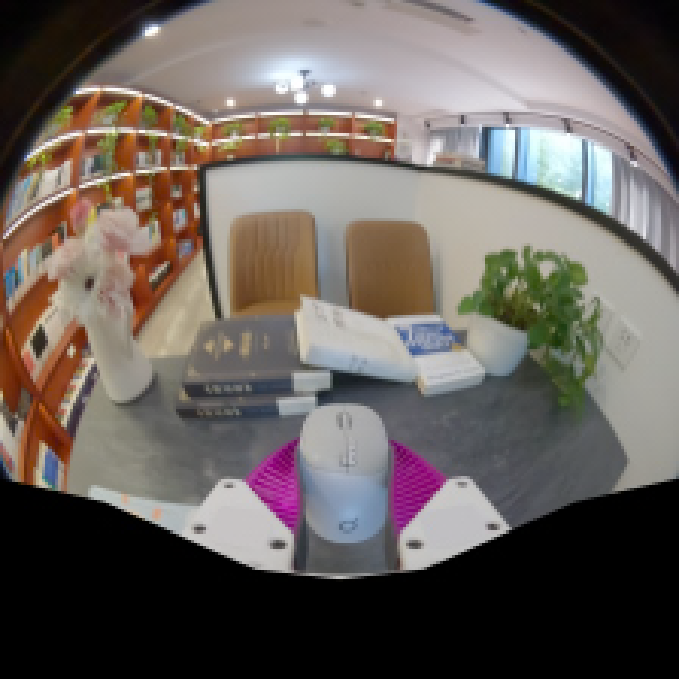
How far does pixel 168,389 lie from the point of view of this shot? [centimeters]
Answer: 42.0cm
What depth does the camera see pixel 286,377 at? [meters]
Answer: 0.388m
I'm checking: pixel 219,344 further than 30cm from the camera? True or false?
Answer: true
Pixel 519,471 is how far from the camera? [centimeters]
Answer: 31.0cm
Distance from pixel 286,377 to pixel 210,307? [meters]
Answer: 2.164m
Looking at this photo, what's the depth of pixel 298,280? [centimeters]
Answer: 121.4cm
